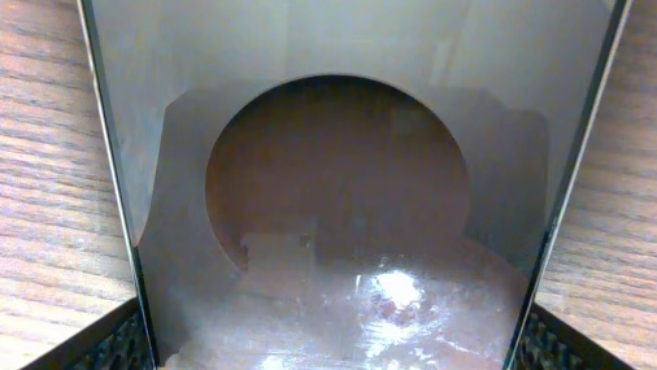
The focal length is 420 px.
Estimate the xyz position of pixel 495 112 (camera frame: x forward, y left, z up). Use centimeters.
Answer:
(6.8, -2.7, 1.2)

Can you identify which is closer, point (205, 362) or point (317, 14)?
point (317, 14)

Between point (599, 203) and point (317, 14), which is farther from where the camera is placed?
point (599, 203)

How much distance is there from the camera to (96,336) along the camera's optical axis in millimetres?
76

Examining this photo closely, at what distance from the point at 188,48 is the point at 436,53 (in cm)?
3.8

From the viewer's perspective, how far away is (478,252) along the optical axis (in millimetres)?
78

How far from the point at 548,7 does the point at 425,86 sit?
0.070 ft

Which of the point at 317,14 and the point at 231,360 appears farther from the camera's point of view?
the point at 231,360

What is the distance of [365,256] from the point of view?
0.078 metres

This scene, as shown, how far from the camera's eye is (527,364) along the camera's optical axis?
89 mm

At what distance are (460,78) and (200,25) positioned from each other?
0.133 ft

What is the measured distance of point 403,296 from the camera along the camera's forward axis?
8.2cm

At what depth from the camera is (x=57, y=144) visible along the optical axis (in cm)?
8.3

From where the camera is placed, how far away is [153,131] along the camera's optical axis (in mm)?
70

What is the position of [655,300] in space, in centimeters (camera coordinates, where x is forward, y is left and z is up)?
(9.7, -7.7, -2.7)

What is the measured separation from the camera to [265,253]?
0.078 meters

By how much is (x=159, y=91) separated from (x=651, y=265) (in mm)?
108

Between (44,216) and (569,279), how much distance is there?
0.117 meters

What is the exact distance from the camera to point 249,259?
79mm

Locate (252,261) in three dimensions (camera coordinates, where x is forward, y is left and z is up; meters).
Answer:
(0.079, 0.014, -0.014)
